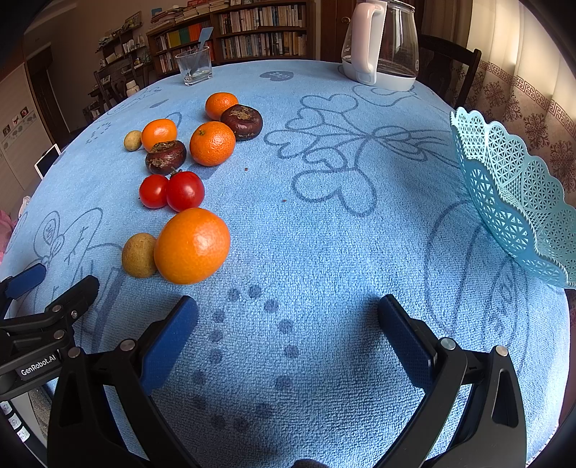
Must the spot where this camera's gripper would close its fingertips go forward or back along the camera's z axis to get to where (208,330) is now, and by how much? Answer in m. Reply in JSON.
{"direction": "back", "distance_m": 0.029}

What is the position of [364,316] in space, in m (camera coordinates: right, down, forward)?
(0.040, 0.042, 0.103)

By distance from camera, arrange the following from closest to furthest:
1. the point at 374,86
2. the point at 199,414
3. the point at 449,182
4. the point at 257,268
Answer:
the point at 199,414
the point at 257,268
the point at 449,182
the point at 374,86

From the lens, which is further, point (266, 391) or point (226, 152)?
point (226, 152)

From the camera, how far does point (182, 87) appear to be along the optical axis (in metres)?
0.34

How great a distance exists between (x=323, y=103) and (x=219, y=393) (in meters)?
0.29

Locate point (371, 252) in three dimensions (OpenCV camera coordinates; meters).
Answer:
(0.051, 0.010, 0.124)

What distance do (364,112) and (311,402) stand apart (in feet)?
0.92

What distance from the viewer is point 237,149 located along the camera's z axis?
0.19 m

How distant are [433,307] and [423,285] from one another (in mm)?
15

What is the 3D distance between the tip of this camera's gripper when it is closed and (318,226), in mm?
46

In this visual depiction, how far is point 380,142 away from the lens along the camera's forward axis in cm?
18.9

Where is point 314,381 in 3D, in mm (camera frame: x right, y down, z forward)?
(13, 66, 84)

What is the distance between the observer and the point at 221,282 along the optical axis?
11.7 centimetres

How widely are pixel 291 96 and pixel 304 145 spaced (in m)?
0.12

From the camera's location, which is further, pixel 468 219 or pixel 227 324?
pixel 468 219

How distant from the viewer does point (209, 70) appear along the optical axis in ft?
1.14

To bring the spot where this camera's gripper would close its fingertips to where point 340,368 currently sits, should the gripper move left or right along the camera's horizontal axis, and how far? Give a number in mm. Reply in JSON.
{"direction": "right", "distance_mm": 24}

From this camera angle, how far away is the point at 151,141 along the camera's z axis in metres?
0.18

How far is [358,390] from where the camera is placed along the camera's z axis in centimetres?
7.9

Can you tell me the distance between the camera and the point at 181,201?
13.5 cm

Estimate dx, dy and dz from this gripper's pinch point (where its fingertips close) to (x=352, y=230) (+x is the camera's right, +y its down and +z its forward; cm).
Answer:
(4.0, -4.0, 0.3)

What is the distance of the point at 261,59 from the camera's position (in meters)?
1.42

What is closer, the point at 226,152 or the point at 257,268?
the point at 257,268

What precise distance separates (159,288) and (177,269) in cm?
3.0

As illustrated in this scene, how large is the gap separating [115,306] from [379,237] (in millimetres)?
174

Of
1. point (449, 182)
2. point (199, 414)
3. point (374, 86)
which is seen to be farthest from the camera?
point (374, 86)
